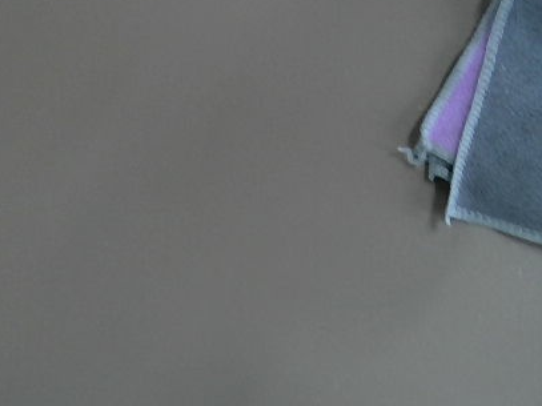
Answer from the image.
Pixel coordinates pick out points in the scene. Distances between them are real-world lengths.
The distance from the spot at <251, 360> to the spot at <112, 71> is 18.1 centimetres.
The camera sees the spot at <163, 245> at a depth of 33.5 centimetres.
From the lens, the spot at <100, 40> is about 36.6 centimetres away.
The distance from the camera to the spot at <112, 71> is 36.1 centimetres.
